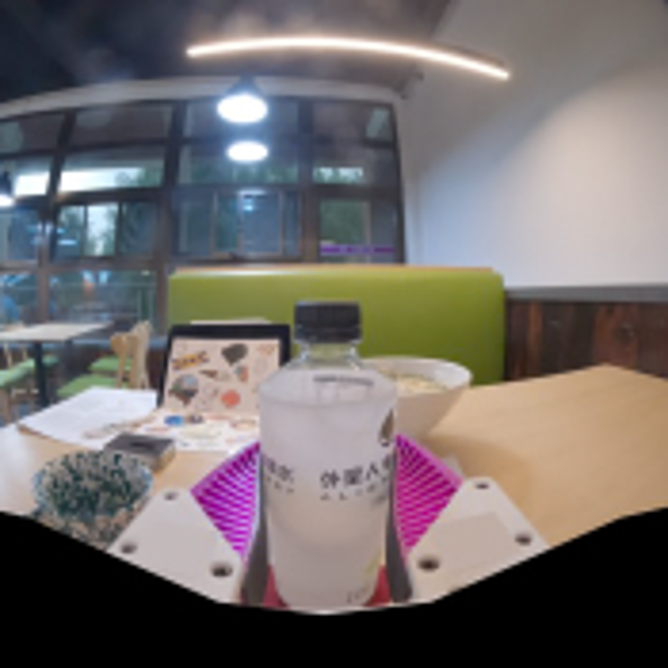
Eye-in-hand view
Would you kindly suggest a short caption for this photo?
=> Gripper holding a bottle in a casual dining area
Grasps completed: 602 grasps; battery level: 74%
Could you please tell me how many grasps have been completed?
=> 602 grasps
How far away does the point at (482,364) sit from the point where this was shot?
=> 131.5 centimetres
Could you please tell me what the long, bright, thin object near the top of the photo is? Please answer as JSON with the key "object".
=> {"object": "ceiling light"}
Is the point at (563,528) at less than 13 centimetres from the camera?
=> no
which of the point at (219,372) and the point at (185,311) does the camera see from farther away
=> the point at (185,311)
What distance separates the point at (192,345) from the camera?
=> 73.4 centimetres
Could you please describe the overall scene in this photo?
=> A clear bottle with a black cap is held between the jaws of a gripper above a light wooden table. Around it are a white bowl, a sticker-covered surface with a dark border, some papers and a patterned bowl. Behind the table are a green padded bench, a white wall and large dark-framed windows, with lights overhead.
